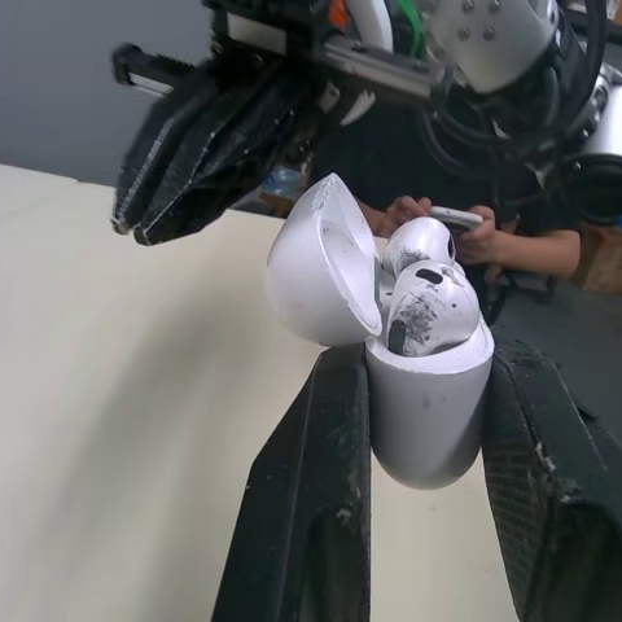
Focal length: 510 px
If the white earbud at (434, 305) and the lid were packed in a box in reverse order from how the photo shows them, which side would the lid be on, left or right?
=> Right.
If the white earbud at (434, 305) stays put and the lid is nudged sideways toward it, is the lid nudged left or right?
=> Right.
